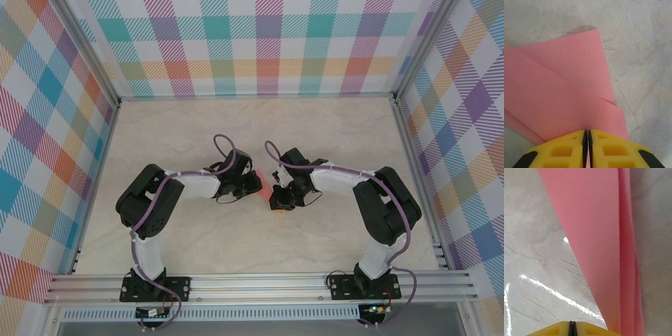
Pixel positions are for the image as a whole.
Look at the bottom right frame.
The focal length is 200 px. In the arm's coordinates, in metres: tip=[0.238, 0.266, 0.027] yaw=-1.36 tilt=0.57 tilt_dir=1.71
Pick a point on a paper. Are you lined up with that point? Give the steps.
Paper: at (587, 207)
Spot straight below the gripper: (591, 309)
Offset right in the picture ~ -0.003 m
Offset up in the picture ~ 0.054 m
Picture right, in the arm's axes = (cos(yaw), sin(yaw)) = (cos(-1.36), sin(-1.36)) = (0.209, -0.978)
Picture up, in the arm's axes = (-sin(yaw), cos(yaw)) = (0.978, 0.209)
Move = offset right * picture right + offset up * picture up = -0.003 * (0.209, -0.978) + 0.054 * (0.978, 0.209) = (0.052, 0.014) m
Goal = tip + move = (0.238, 0.266) + (0.052, 0.014) = (0.290, 0.280) m
Length of the move = sqrt(0.052**2 + 0.014**2) = 0.054 m
Lined up (within 0.02 m)? 0.054 >= 0.02, so no
